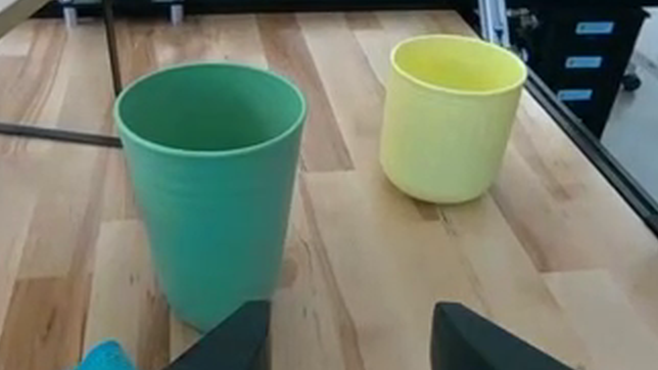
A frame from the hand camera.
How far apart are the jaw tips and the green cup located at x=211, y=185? 0.17m
